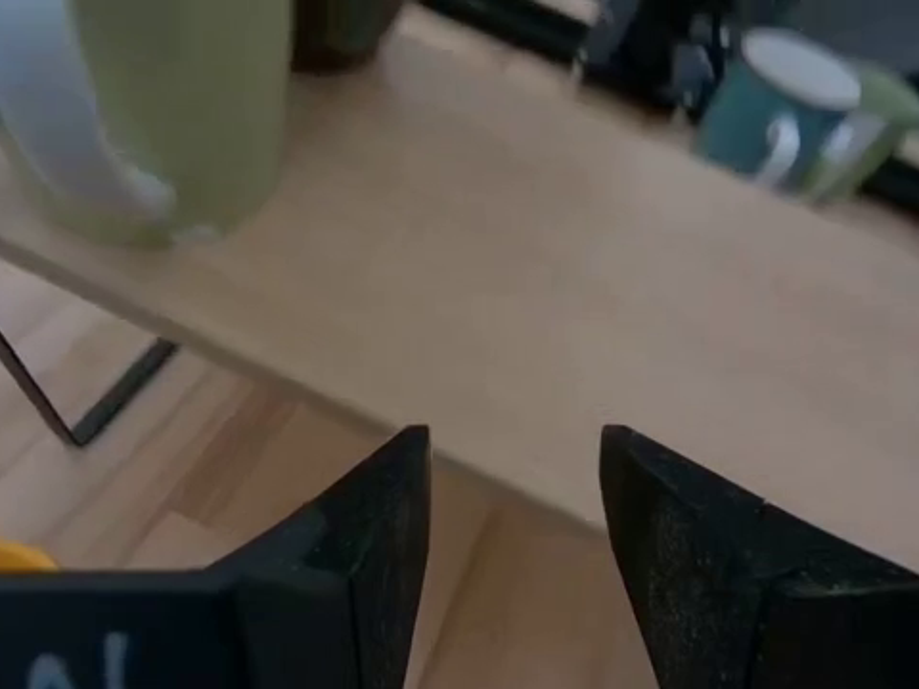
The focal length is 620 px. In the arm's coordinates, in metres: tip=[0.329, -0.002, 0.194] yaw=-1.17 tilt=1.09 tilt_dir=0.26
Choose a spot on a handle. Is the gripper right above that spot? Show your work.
Handle: pixel (23, 44)
Where the gripper would land: (447, 582)
Gap right in the image ~ -0.093 m
Gap up in the image ~ 0.043 m
Image right, in the arm's axes = (cos(yaw), sin(yaw)) = (cos(-1.17), sin(-1.17)) = (0.390, -0.921)
Image up, in the arm's axes = (-sin(yaw), cos(yaw)) = (0.921, 0.390)
Move = gap right * image right + gap up * image up = -0.093 * (0.390, -0.921) + 0.043 * (0.921, 0.390) = (0.003, 0.102) m
Goal = tip + move = (0.329, -0.002) + (0.003, 0.102) = (0.332, 0.100) m
Distance to move = sqrt(0.003**2 + 0.102**2) = 0.102 m
Lined up (within 0.02 m)? 0.102 >= 0.02, so no
